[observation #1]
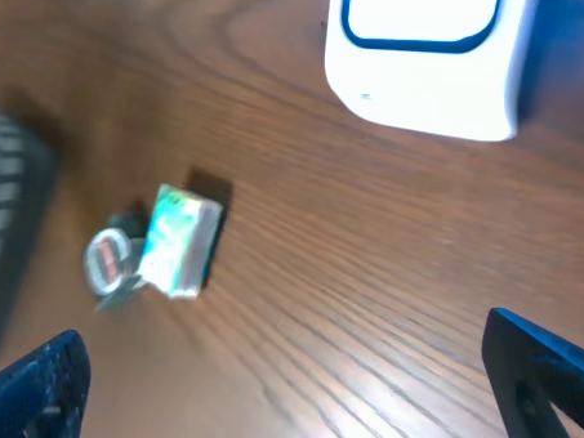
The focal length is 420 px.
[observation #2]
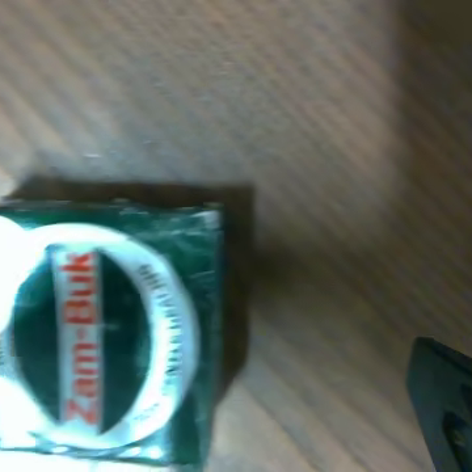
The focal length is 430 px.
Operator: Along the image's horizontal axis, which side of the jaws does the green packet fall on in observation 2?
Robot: Left.
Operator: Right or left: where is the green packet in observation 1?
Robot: Left.
